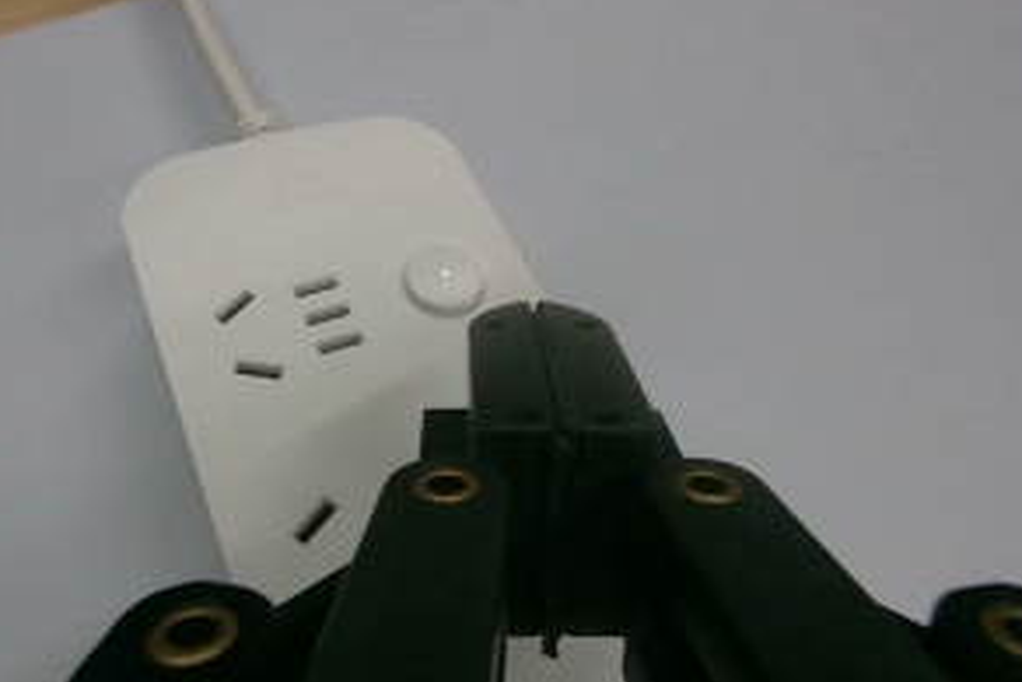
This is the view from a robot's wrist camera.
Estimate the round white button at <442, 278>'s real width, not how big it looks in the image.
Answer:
1.4 cm
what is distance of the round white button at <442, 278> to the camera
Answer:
13.7 cm
